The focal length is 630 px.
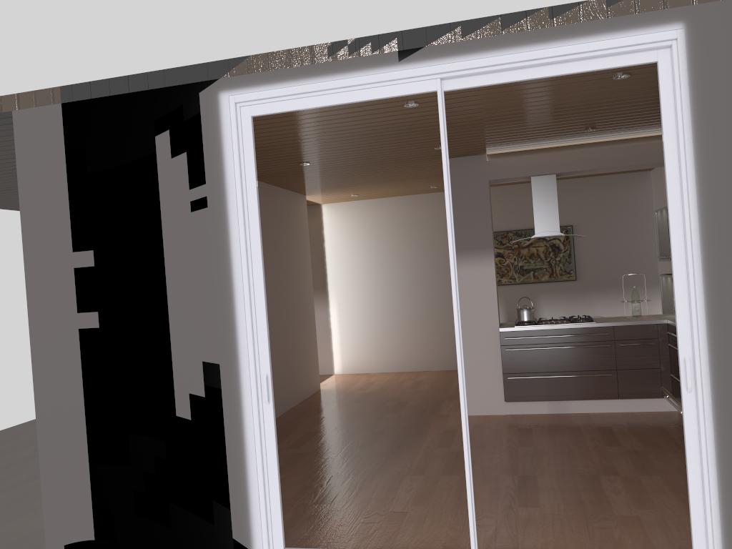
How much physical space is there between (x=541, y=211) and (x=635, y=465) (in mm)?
2739

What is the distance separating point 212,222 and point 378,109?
1.56 metres

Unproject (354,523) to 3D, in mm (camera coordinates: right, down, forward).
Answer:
(-75, 1574, 4006)

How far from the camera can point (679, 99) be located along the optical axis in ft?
9.76

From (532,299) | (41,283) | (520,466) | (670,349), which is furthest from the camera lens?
(532,299)

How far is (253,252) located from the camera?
3.49 m

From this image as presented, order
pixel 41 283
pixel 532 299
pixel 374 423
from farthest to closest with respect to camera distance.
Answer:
1. pixel 532 299
2. pixel 374 423
3. pixel 41 283

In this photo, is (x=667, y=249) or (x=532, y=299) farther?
(x=532, y=299)

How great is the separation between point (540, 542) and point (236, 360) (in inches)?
77.8

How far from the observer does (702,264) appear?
2.95 m

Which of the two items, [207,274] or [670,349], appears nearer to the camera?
[207,274]

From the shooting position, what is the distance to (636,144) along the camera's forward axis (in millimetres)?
6237

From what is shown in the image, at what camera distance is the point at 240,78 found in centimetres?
346

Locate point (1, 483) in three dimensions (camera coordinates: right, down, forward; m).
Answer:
(-3.14, 1.80, 5.45)

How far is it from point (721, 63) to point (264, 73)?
7.36 ft

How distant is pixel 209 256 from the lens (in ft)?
11.6

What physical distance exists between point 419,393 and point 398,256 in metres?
2.51

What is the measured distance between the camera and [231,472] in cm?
352

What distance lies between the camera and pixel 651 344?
611cm

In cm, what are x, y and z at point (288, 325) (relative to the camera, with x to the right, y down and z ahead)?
(-95, 63, 778)

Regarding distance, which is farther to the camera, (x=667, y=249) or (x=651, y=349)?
(x=667, y=249)

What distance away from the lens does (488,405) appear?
6.59 m

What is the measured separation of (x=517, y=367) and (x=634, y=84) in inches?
123
